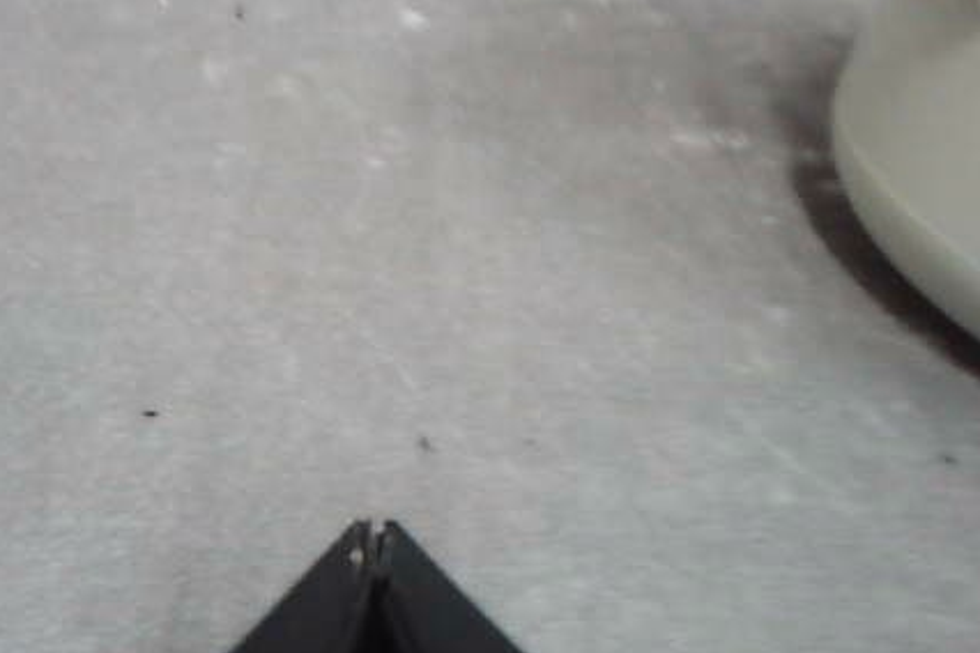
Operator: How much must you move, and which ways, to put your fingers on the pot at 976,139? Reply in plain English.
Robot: 16.9 centimeters to the right, 2.3 centimeters up and 18.2 centimeters forward to get there.
